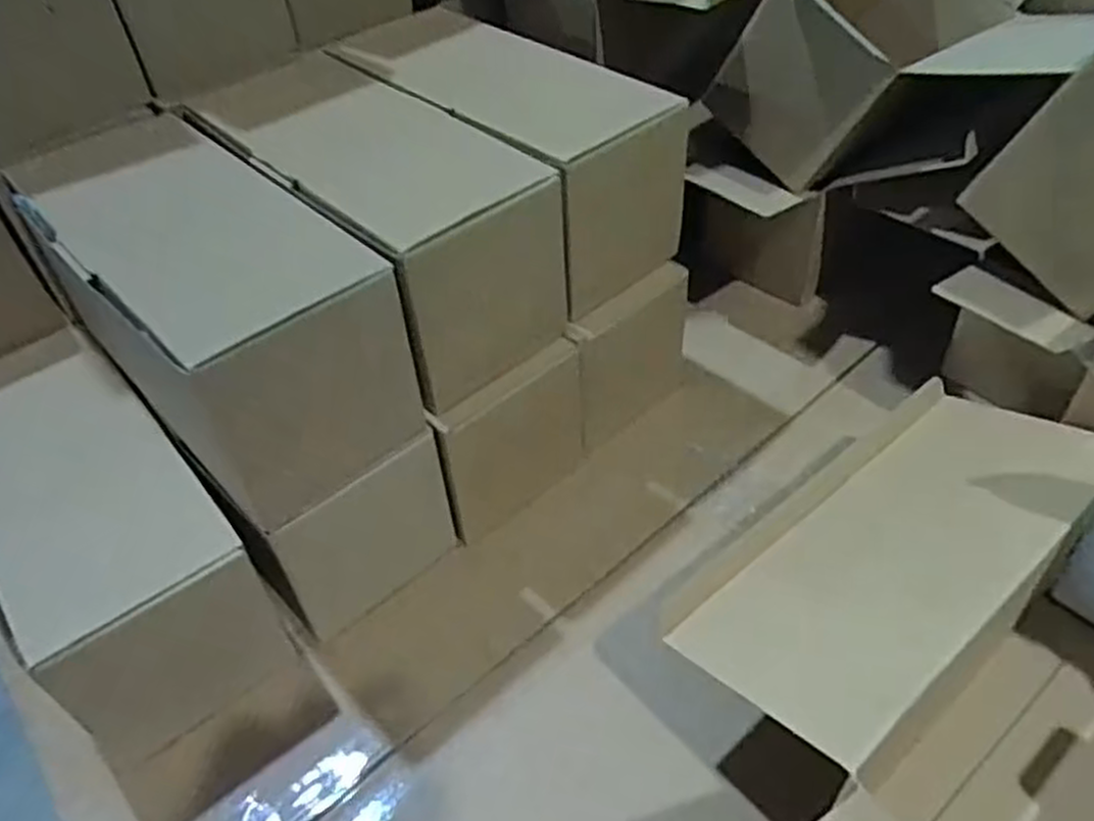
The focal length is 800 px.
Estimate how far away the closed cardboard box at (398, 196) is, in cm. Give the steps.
Opposite edges: (303, 54), (542, 348)
Actual span ~ 20.7 cm
Apparent span = sqrt((542 - 303)**2 + (348 - 54)**2) = 379 px
Depth = focal length * actual span / apparent span = 800 * 20.7 / 379 = 43.7 cm
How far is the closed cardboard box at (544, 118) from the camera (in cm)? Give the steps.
Opposite edges: (426, 11), (662, 264)
Actual span ~ 20.1 cm
Apparent span = sqrt((662 - 426)**2 + (264 - 11)**2) = 346 px
Depth = focal length * actual span / apparent span = 800 * 20.1 / 346 = 46.5 cm
